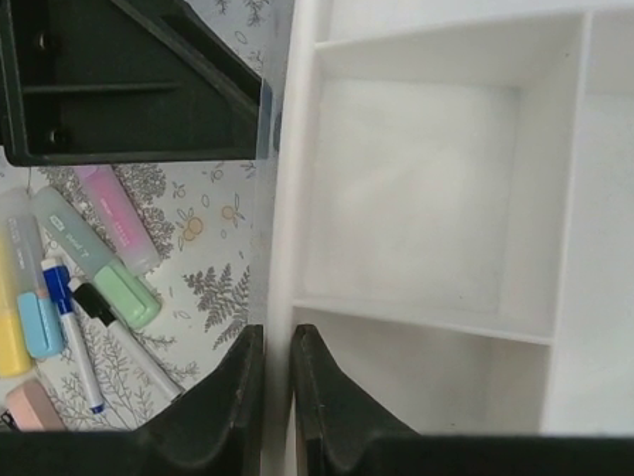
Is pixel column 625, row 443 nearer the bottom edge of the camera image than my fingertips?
Yes.
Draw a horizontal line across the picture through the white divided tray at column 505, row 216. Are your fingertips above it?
No.
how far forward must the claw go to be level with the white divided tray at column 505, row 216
~28 mm.
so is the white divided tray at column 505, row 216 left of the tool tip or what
No.
